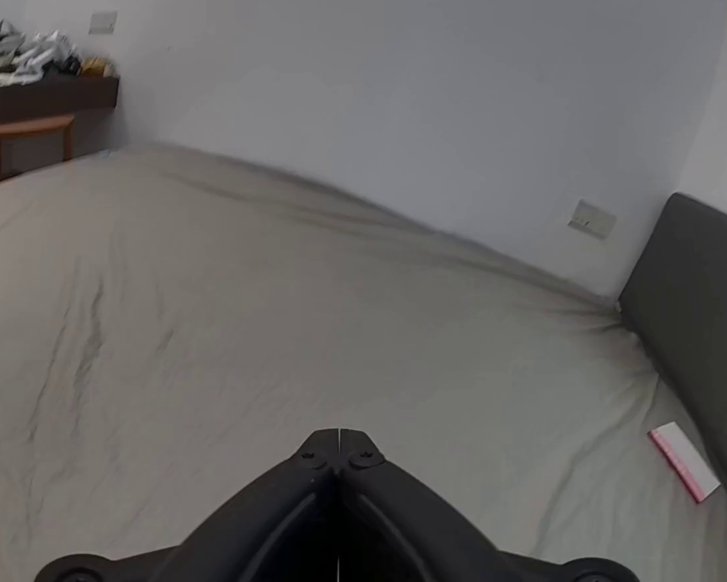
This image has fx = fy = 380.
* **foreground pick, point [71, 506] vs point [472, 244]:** point [71, 506]
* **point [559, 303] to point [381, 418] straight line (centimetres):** 83.9
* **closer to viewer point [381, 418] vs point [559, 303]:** point [381, 418]
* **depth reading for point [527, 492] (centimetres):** 45.7
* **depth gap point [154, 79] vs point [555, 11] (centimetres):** 31.5
